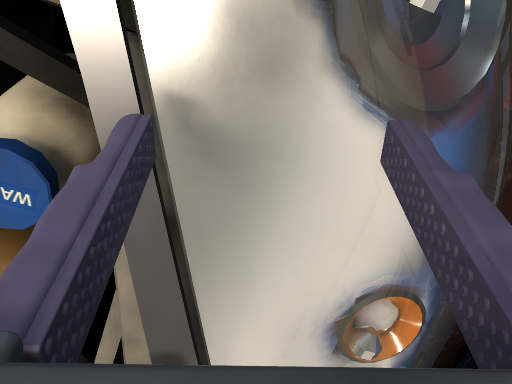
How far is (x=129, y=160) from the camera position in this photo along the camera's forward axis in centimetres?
13.3

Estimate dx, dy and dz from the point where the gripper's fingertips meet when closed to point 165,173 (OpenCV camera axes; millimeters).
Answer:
(-63, 7, 134)

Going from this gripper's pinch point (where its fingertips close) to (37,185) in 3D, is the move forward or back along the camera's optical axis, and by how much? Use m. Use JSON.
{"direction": "forward", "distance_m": 0.135}

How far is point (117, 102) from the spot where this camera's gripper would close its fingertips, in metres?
0.09

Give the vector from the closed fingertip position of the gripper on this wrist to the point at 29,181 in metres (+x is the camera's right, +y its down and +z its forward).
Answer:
(-0.150, 0.012, 0.134)

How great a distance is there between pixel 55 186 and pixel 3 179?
0.101 feet

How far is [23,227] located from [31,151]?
5.5 cm

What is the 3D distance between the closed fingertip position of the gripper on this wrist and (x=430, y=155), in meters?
0.06

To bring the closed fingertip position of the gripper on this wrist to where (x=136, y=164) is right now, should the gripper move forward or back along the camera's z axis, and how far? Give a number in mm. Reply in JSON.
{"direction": "back", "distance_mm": 29}

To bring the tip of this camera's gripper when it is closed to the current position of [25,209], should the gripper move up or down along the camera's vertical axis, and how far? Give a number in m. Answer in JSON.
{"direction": "down", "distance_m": 0.031}

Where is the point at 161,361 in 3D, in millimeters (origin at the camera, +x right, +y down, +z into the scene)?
(-58, 104, 288)

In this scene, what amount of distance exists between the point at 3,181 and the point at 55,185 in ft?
0.10

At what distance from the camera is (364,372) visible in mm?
62

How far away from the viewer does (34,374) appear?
61mm

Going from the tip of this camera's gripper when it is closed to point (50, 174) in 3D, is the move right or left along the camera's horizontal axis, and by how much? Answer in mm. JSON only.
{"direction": "left", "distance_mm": 139}

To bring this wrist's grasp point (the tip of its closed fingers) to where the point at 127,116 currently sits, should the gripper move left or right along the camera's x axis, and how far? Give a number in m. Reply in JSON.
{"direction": "left", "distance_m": 0.048}

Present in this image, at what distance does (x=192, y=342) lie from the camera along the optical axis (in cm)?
28.5

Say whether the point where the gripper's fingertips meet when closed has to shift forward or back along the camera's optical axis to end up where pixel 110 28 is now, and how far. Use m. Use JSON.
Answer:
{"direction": "forward", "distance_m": 0.039}

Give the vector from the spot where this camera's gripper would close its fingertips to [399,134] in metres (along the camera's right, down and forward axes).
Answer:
(0.042, 0.000, -0.015)

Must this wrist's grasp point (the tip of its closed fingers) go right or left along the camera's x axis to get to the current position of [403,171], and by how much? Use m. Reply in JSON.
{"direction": "right", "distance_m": 0.041}
